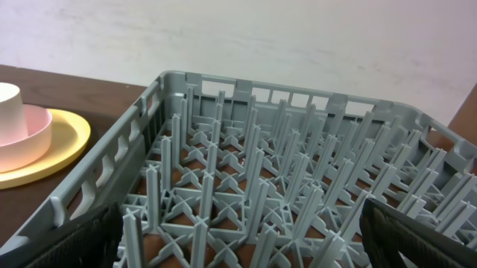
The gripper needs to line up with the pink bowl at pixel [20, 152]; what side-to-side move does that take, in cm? 26.6 cm to the left, roughly.
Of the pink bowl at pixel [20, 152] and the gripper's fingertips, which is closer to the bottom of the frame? The gripper's fingertips are closer to the bottom edge than the pink bowl at pixel [20, 152].
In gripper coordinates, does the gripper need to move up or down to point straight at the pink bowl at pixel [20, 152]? It's down in the gripper's frame.
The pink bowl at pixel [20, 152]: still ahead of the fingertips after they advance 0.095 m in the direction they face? Yes
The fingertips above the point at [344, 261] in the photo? Yes.
